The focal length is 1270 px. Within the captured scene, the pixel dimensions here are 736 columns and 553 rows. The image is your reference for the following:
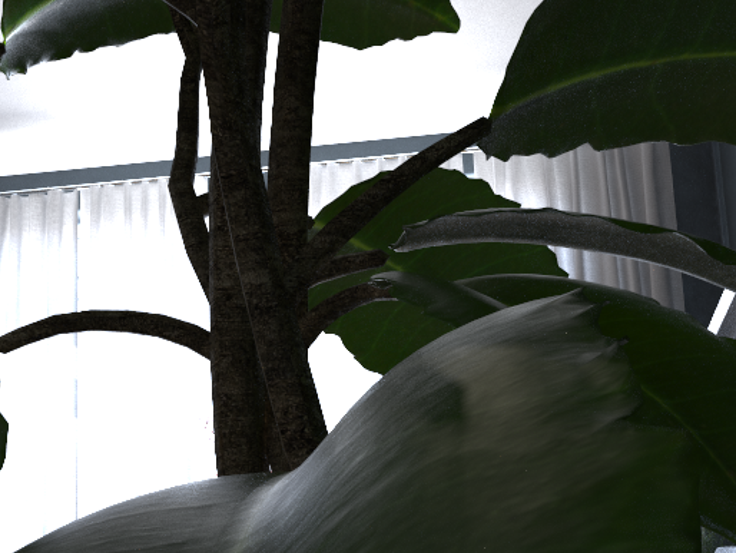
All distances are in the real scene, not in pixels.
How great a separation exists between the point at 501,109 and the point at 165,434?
19.1ft

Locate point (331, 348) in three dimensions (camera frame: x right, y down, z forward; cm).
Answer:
(-17, 35, 607)

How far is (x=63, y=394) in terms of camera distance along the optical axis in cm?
629

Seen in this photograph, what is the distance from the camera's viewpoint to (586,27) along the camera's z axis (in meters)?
0.38

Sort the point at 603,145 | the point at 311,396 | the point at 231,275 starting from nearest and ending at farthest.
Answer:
the point at 311,396, the point at 231,275, the point at 603,145

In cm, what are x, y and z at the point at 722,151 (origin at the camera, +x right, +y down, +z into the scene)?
(164, -58, 582)

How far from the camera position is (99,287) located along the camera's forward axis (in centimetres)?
635

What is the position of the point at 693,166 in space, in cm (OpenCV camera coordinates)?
(159, -53, 615)

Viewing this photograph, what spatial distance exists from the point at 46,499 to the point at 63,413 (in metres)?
0.43

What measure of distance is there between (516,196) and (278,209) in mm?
5663

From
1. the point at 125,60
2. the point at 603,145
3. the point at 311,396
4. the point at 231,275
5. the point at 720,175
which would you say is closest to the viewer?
the point at 311,396

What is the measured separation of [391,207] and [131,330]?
195 mm

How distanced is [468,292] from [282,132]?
14 centimetres

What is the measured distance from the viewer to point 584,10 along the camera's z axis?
0.38m

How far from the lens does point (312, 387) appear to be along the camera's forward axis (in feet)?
1.14

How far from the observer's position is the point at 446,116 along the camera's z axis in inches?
250

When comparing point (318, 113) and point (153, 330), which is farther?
point (318, 113)

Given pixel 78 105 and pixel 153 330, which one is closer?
pixel 153 330

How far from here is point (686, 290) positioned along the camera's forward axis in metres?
6.01

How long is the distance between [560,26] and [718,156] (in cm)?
587

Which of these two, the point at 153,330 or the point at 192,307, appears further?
the point at 192,307

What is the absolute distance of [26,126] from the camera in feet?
20.6

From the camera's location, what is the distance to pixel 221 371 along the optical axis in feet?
1.27
